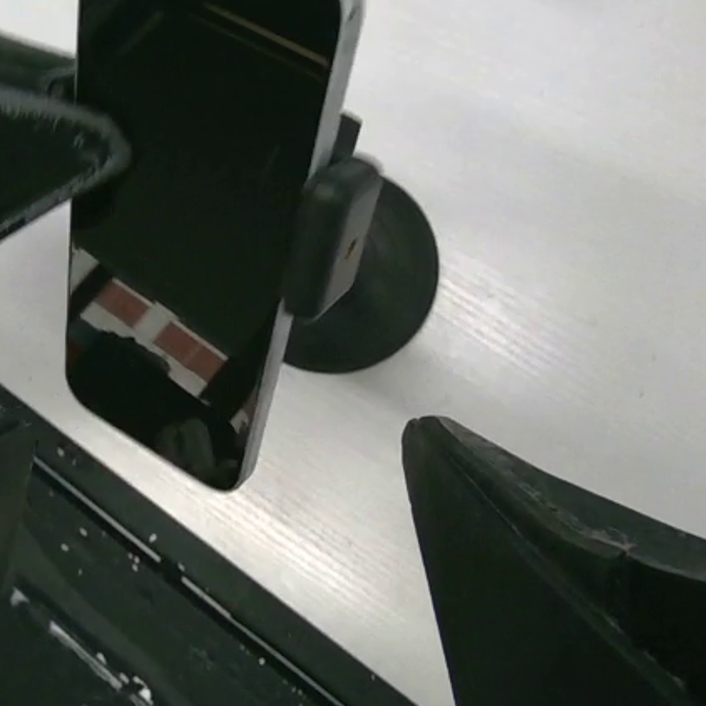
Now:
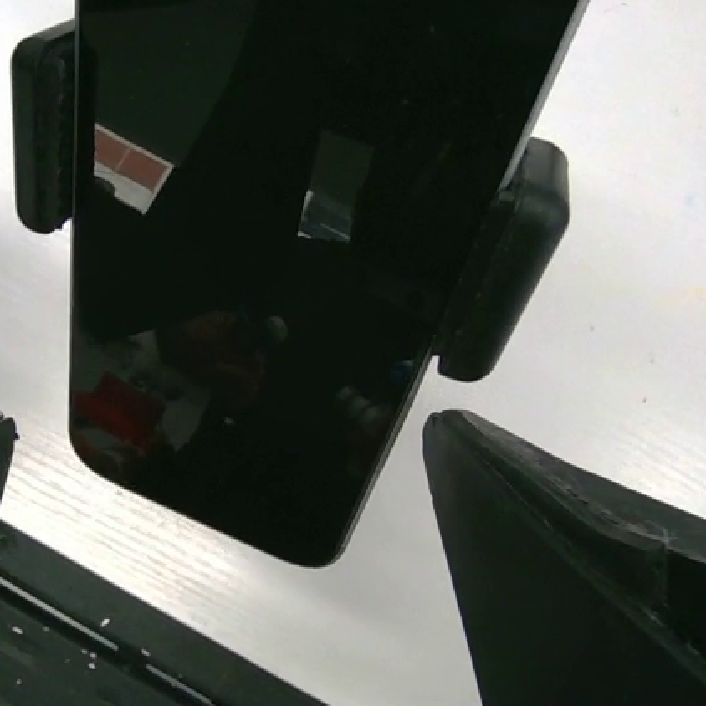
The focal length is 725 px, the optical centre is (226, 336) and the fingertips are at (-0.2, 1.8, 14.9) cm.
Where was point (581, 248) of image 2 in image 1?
[588, 250]
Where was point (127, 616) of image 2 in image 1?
[167, 534]
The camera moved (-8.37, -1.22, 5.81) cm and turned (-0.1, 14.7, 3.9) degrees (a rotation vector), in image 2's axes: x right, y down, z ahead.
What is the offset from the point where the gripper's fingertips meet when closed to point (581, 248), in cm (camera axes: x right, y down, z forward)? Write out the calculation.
Match in image 1: (588, 250)
Lens distortion: small
Without the rotation = (588, 250) rotated by (0.1, -14.7, -3.9) degrees = (372, 240)
Shift in x = 372 - 581 = -209 px
Pixels from centre = 372 - 226 = 146 px
Depth = (focal length * move right - pixels from centre * move ahead) / shift = (725 * (-8.37) - 146 * 5.81) / (-209) = (-6068.25 - 848.26) / (-209) = -6916.51 / (-209) = 33.1 cm
Right of the camera = (x - centre x) * depth / focal length = (581 - 226) * 33.1 / 725 = 16.2 cm
Down from the camera = (y - centre y) * depth / focal length = (248 - 336) * 33.1 / 725 = -4.0 cm
From the fingertips = (right, down, depth) - fingertips = (16.2, -4.0, 33.1) - (-0.2, 1.8, 14.9) = (16.4, -5.8, 18.2) cm
Is that point where the fingertips would close? no
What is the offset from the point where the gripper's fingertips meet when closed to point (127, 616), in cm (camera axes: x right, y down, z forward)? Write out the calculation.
Match in image 1: (167, 534)
Lens distortion: small
Without the rotation = (167, 534) rotated by (0.1, -14.7, -3.9) degrees = (-14, 554)
Shift in x = -14 - 127 = -141 px
Pixels from centre = -14 - 226 = -240 px
Depth = (focal length * move right - pixels from centre * move ahead) / shift = (725 * (-8.37) - (-240) * 5.81) / (-141) = (-6068.25 - (-1394.4)) / (-141) = -4673.85 / (-141) = 33.1 cm
Right of the camera = (x - centre x) * depth / focal length = (127 - 226) * 33.1 / 725 = -4.5 cm
Down from the camera = (y - centre y) * depth / focal length = (616 - 336) * 33.1 / 725 = 12.8 cm
From the fingertips = (right, down, depth) - fingertips = (-4.5, 12.8, 33.1) - (-0.2, 1.8, 14.9) = (-4.3, 11.0, 18.2) cm
Is that point where the fingertips would close? no
